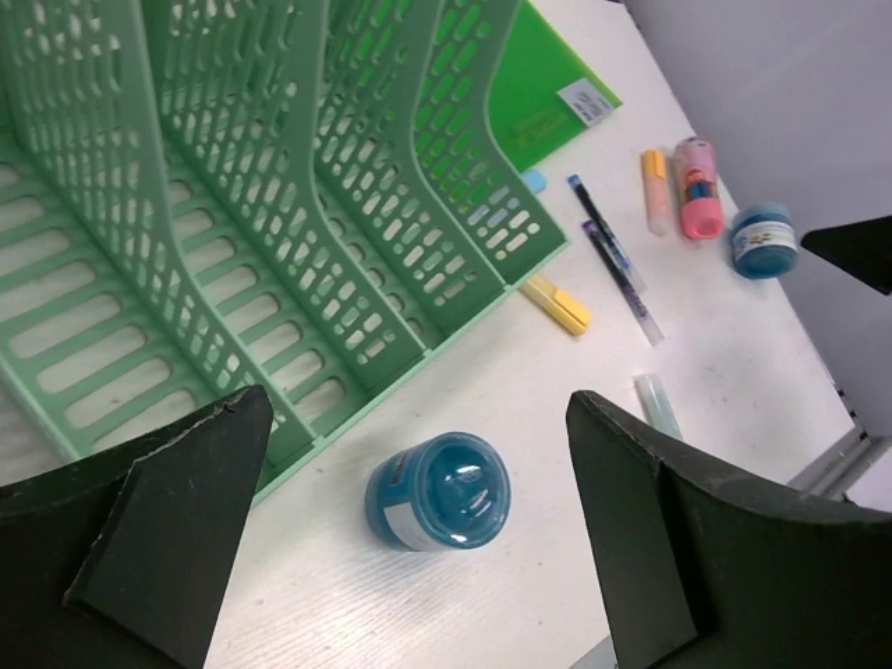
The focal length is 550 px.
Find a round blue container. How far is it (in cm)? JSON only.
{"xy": [441, 495], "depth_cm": 30.0}
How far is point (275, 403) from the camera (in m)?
0.264
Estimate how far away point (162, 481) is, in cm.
9.4
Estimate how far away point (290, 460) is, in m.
0.280
